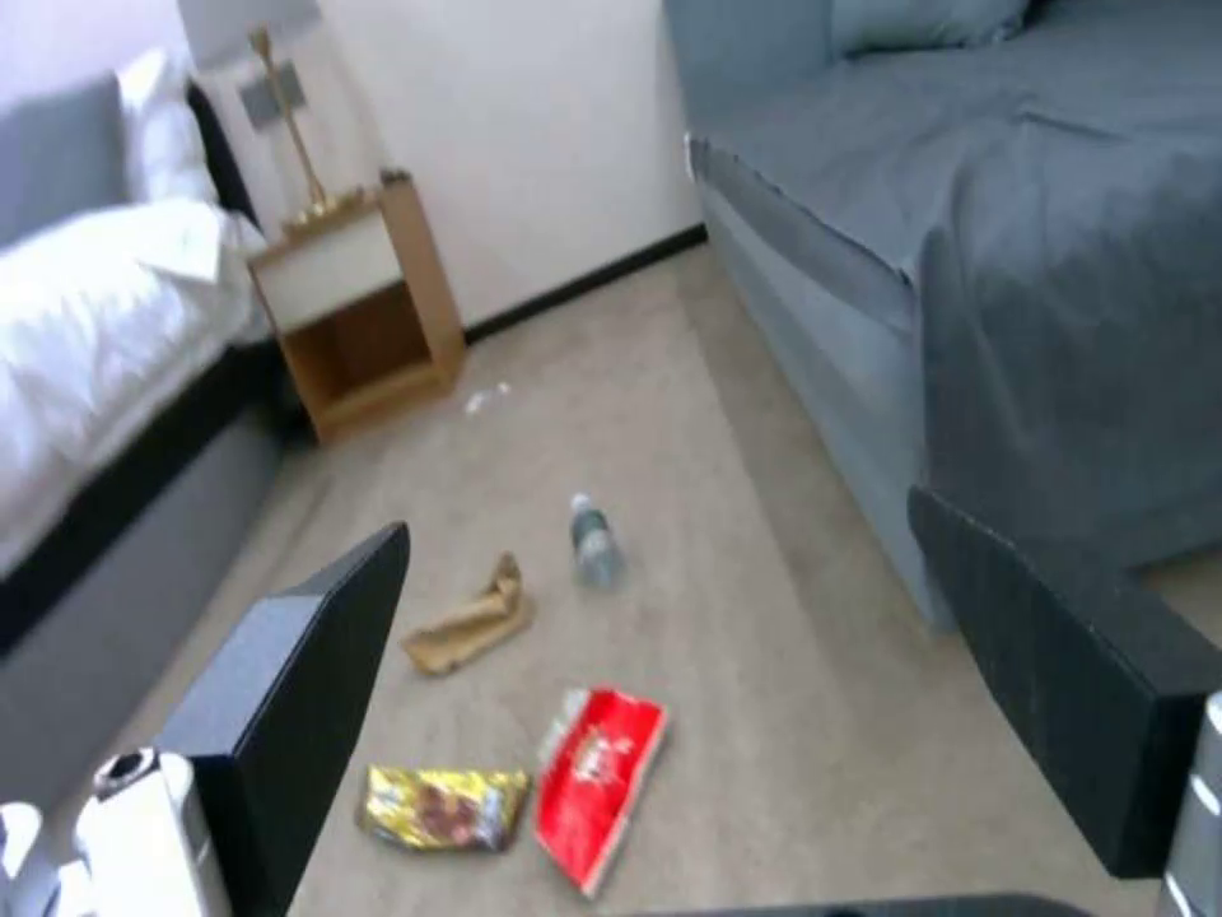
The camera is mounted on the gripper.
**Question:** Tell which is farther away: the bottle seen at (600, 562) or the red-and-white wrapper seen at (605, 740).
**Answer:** The bottle, I'd say.

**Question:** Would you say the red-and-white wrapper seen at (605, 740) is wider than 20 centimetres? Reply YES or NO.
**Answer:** NO

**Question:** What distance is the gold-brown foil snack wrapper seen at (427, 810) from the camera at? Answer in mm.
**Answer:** Around 690 millimetres.

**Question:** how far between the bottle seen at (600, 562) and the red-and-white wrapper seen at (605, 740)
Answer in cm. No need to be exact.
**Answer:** Looks like 26 centimetres.

